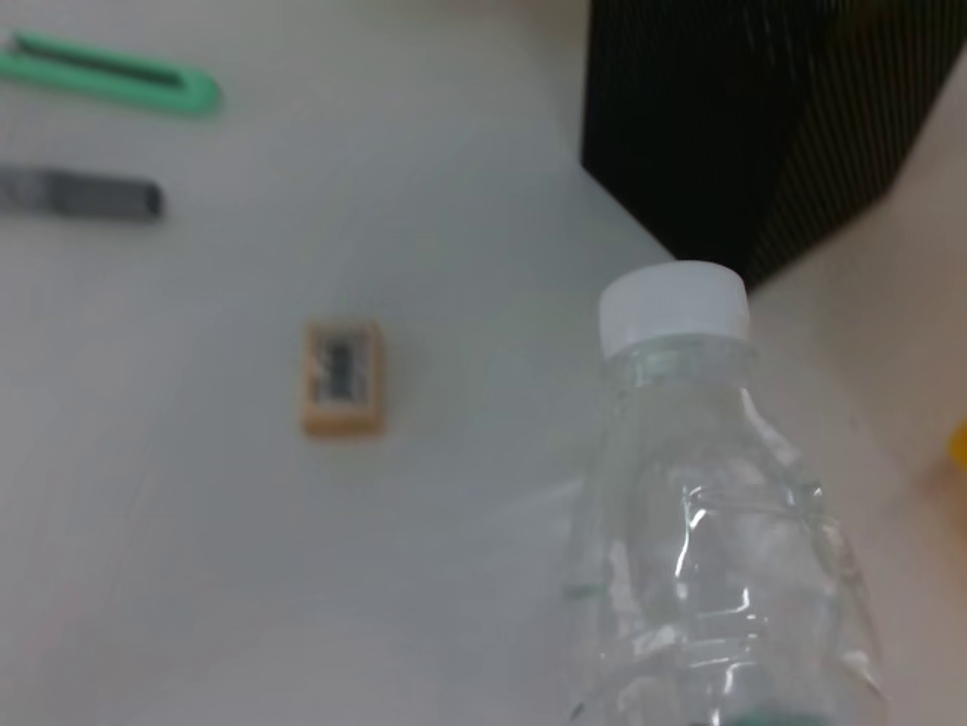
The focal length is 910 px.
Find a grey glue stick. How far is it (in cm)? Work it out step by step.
Pixel: (76, 195)
Opposite edges: (80, 218), (83, 173)
Span in the image = sqrt((83 - 80)**2 + (218 - 173)**2) = 45 px
Actual span ~ 1.5 cm
Distance from the camera = focal length * actual span / span in the image = 910 * 1.5 / 45 = 30.3 cm
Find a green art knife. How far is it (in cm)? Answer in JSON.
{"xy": [114, 77], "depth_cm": 32.2}
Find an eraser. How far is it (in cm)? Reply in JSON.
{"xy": [343, 377], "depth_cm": 26.0}
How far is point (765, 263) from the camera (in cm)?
26.7
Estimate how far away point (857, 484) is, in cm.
25.3
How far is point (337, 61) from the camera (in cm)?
33.1
